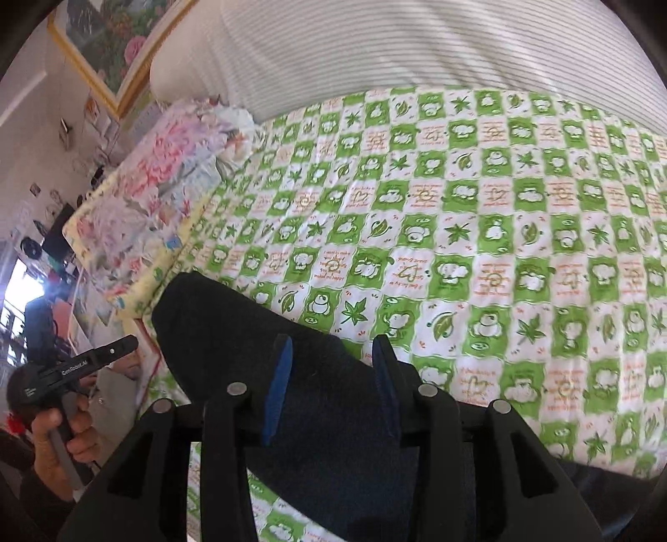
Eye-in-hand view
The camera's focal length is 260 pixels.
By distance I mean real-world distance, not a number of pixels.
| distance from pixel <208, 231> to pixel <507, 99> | 51.3 centimetres |
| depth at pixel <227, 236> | 37.8 centimetres |
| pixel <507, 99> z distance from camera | 21.4 centimetres |
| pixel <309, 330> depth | 23.2 centimetres |
